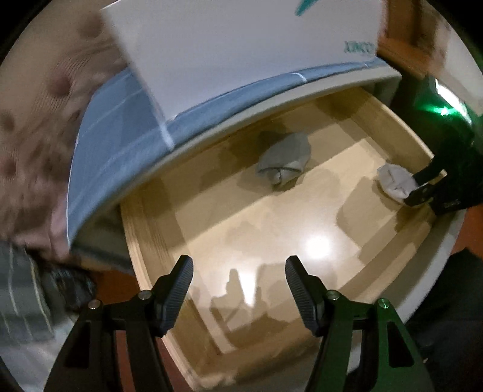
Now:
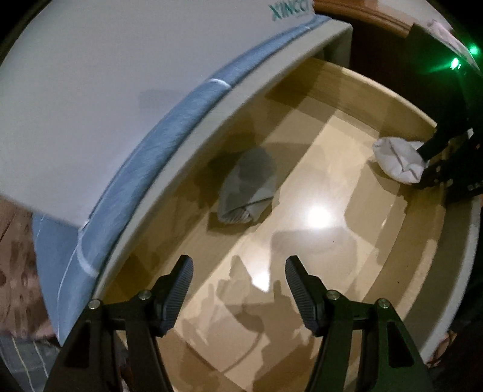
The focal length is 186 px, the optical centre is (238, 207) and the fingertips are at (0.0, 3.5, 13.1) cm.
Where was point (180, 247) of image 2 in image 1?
[212, 188]
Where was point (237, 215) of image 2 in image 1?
[271, 173]
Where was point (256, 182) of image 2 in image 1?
[294, 154]
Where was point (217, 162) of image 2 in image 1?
[266, 135]
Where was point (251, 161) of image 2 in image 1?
[295, 139]
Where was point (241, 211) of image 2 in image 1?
[275, 171]
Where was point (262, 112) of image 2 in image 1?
[311, 115]
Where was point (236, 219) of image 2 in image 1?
[269, 176]
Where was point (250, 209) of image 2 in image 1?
[282, 172]
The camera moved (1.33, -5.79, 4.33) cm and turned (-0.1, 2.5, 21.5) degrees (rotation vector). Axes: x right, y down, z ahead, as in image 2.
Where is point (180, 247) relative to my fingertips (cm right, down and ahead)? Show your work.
In image 1: (212, 188)
Lens distortion: small
Corrected for the turn = (212, 188) rotated by (0.1, -2.5, -21.5) degrees = (199, 200)
Shift in y = 200 − 247 = -47 px
Pixels from centre = 200 − 207 = -7 px
Depth = (focal length × move down − pixels from centre × move ahead) / shift = (186 × (-5.79) − (-7) × 4.33) / (-47) = (-1076.94 − (-30.31)) / (-47) = -1046.63 / (-47) = 22.3 cm
Right of the camera ≈ -7.3 cm
Down from the camera ≈ 5.1 cm
Offset = (right, down, depth) − fingertips = (-7.3, 5.1, 22.3) − (0.0, 3.5, 13.1) = (-7.3, 1.6, 9.2) cm
Between the fingers? no
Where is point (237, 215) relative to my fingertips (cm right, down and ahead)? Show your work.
In image 1: (271, 173)
Lens distortion: small
Corrected for the turn = (271, 173) rotated by (0.1, -2.5, -21.5) degrees = (248, 165)
Shift in y = 165 − 215 = -50 px
Pixels from centre = 165 − 207 = -42 px
Depth = (focal length × move down − pixels from centre × move ahead) / shift = (186 × (-5.79) − (-42) × 4.33) / (-50) = (-1076.94 − (-181.86)) / (-50) = -895.08 / (-50) = 17.9 cm
Right of the camera = (x − centre x) × depth / focal length = (237 − 238) × 17.9 / 186 = -0.1 cm
Down from the camera = (y − centre y) × depth / focal length = (215 − 207) × 17.9 / 186 = 0.8 cm
Offset = (right, down, depth) − fingertips = (-0.1, 0.8, 17.9) − (0.0, 3.5, 13.1) = (-0.1, -2.7, 4.8) cm
Between the fingers? no
